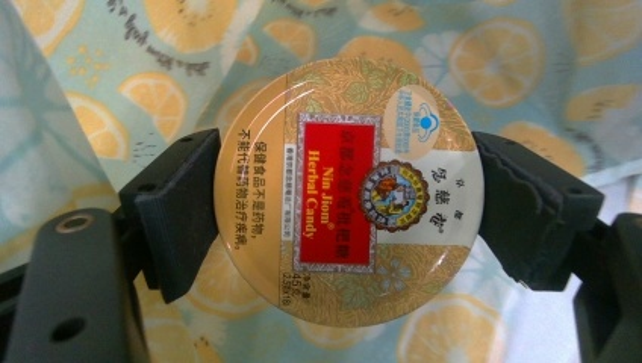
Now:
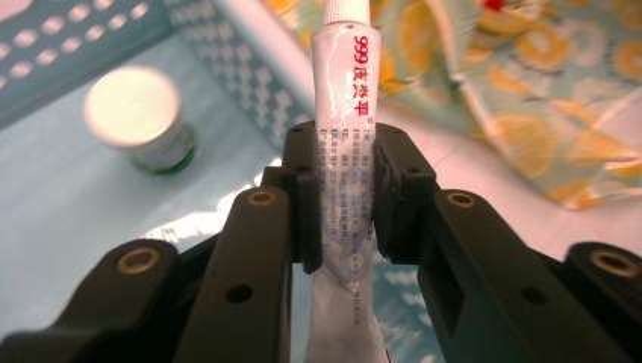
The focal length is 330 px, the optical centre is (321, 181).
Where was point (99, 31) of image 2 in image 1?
out of view
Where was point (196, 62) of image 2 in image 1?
out of view
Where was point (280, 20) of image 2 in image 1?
out of view
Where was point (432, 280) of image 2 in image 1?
on the gripper
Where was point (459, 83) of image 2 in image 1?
out of view
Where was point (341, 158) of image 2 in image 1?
moved
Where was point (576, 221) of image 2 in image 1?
out of view
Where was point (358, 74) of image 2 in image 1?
moved
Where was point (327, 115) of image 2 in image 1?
moved
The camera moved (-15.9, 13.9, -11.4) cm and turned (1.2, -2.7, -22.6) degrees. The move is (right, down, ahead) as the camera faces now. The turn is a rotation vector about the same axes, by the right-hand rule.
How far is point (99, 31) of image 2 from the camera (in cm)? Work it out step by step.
In image 1: out of view, so can't triangulate
Depth by eye ≈ 19.8 cm
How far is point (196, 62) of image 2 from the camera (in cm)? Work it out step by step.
In image 1: out of view, so can't triangulate
Depth by eye ≈ 22.3 cm
